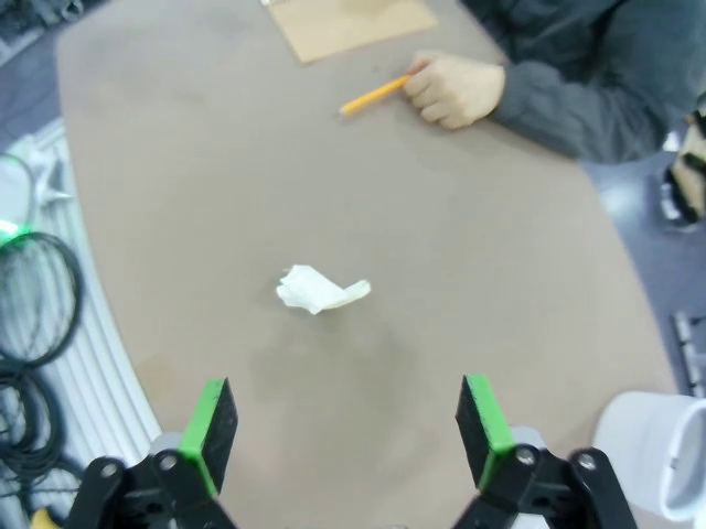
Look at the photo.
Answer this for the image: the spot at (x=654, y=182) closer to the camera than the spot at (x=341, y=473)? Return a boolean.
false

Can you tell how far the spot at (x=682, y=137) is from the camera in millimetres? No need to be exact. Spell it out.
one thousand five hundred fifteen millimetres

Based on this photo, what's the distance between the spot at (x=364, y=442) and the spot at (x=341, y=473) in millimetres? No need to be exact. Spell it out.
forty-two millimetres

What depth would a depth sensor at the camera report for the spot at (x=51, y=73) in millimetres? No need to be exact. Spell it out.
one thousand three hundred fifty-six millimetres

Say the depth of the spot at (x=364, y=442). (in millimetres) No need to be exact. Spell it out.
three hundred eighty-seven millimetres

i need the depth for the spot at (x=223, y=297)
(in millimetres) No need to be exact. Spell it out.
four hundred two millimetres

